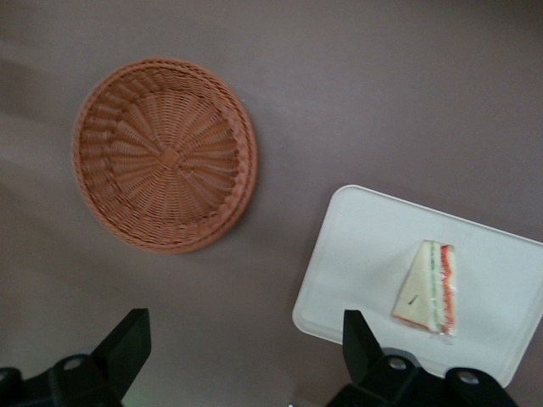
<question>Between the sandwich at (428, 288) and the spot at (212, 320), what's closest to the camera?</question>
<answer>The sandwich at (428, 288) is closer.</answer>
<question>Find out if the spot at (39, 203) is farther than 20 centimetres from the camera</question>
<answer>yes</answer>
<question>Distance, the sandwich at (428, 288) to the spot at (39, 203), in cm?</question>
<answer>It comes to 66.7 centimetres.</answer>
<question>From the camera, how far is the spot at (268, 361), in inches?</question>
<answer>It's about 23.0 inches away.</answer>
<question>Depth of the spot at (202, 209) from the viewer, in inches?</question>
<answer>21.3 inches, roughly.</answer>
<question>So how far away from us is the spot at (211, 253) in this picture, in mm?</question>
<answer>Approximately 566 millimetres.</answer>
